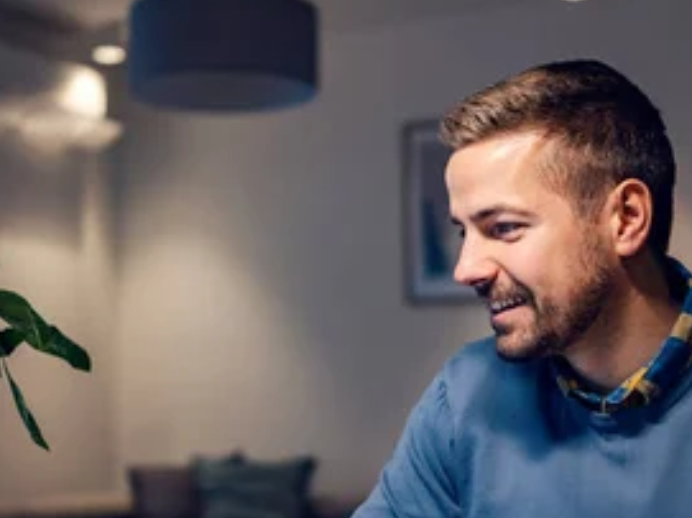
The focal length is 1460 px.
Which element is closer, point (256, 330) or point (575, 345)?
point (575, 345)

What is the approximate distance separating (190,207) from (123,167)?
14.7 inches

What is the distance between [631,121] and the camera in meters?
1.65

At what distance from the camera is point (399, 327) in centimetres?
569

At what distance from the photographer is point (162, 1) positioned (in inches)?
154

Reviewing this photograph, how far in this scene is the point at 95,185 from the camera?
20.1 ft

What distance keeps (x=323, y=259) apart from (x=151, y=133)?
3.21 ft

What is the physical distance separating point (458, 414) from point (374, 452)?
4050 millimetres

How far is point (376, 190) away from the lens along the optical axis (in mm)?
5777

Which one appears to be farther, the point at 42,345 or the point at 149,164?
the point at 149,164

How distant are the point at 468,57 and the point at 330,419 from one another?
1517 millimetres

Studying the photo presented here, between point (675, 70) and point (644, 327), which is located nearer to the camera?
point (644, 327)

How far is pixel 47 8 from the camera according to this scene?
5.75 m

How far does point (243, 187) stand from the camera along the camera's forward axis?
238 inches

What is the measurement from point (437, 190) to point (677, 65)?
3.32ft

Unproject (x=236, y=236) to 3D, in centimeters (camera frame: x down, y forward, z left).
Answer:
(-9, 606, 46)

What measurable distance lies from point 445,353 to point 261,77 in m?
1.77

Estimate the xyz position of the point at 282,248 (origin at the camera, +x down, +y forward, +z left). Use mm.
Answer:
(-41, 5968, 261)

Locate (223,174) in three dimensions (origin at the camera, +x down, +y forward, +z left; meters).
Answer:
(-0.35, 6.09, 0.51)

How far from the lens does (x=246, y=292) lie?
19.7 ft

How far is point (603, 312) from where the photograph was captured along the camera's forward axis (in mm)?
1619
